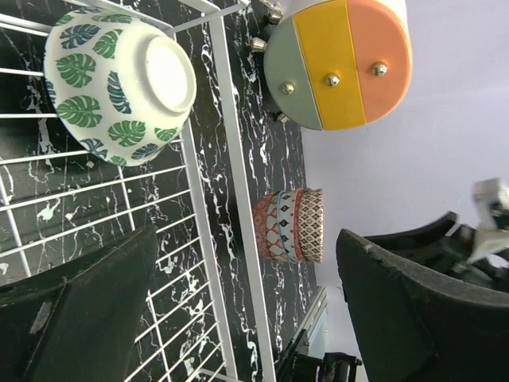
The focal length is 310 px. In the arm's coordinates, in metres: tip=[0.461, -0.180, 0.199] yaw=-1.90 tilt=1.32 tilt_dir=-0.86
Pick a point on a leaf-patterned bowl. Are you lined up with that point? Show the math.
Leaf-patterned bowl: at (121, 79)
Where the gripper would land, going straight down: (32, 231)
Error right in the picture ≈ -0.002 m
Error up in the picture ≈ 0.096 m
Picture right, in the arm's axes = (cos(yaw), sin(yaw)) = (cos(-1.90), sin(-1.90)) = (-0.323, -0.946)
Picture up, in the arm's axes = (-sin(yaw), cos(yaw)) = (0.946, -0.323)
Move = error right × picture right + error up × picture up = -0.002 × (-0.323, -0.946) + 0.096 × (0.946, -0.323) = (0.091, -0.029) m
Target = tip + move = (0.461, -0.180) + (0.091, -0.029) = (0.552, -0.209) m
Distance to move = √(0.091² + (-0.029)²) = 0.096 m
Lined up (within 0.02 m)? 0.096 ≥ 0.02, so no
